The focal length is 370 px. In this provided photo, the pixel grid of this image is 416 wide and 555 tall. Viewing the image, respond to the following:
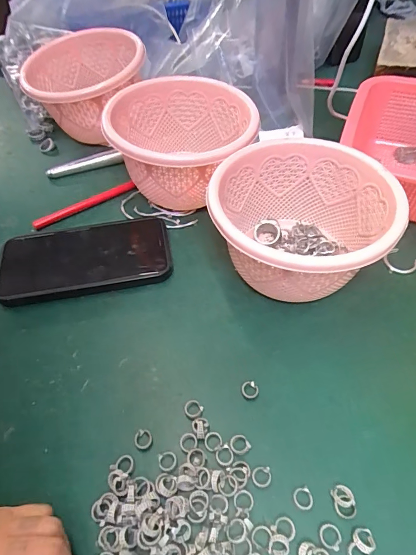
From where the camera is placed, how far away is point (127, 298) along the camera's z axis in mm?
337

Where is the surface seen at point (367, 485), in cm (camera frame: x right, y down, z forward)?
(10.3, 13.4, 23.7)

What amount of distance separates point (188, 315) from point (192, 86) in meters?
0.249

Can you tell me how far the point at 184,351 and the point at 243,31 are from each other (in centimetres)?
47.2

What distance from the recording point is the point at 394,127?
18.51 inches

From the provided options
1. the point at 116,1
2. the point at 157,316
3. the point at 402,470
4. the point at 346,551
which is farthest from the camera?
the point at 116,1

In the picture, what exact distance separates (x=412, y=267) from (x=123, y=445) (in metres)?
0.295

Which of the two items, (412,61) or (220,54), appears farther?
(412,61)

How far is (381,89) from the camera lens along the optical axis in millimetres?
423

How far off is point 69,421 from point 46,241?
176 millimetres

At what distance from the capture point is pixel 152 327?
1.045 feet

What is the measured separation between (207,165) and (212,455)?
237mm

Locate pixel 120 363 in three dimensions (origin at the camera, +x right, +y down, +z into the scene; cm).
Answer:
(-7.1, 6.9, 29.7)

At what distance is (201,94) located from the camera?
39.9cm

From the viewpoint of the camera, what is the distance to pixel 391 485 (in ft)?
0.775

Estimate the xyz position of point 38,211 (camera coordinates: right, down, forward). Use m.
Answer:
(-0.190, -0.074, 0.410)

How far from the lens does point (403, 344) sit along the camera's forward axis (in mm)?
302

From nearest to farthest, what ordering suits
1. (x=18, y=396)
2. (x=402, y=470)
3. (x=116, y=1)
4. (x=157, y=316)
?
(x=402, y=470), (x=18, y=396), (x=157, y=316), (x=116, y=1)

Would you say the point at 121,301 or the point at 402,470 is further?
the point at 121,301

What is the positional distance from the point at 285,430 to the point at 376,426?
0.215 feet

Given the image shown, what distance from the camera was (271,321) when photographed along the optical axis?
1.049ft

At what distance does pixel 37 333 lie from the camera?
314 millimetres

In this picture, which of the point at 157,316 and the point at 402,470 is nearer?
the point at 402,470
